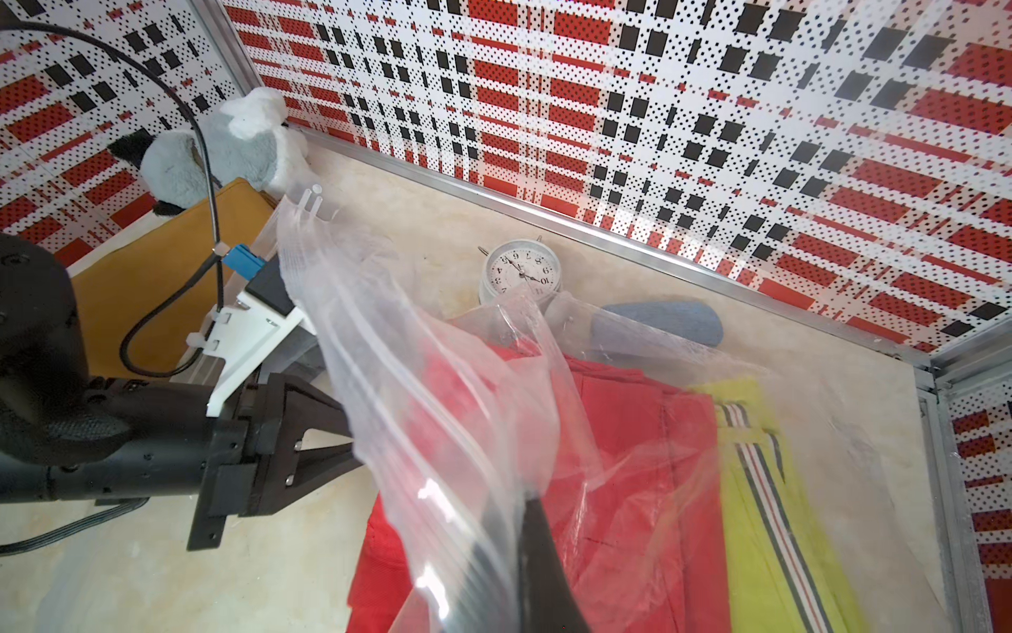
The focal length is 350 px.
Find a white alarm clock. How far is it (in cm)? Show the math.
Pixel: (522, 262)
Edges: (483, 274), (560, 264)
Apparent size = √((560 - 483)² + (274 - 264)²) = 78 px
Actual size ≈ 10.4 cm
Distance from the camera = focal length · actual size / apparent size = 350 · 10.4 / 78 = 46.7 cm
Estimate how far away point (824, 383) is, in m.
0.448
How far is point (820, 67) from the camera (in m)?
0.337
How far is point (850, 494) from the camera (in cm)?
37.7
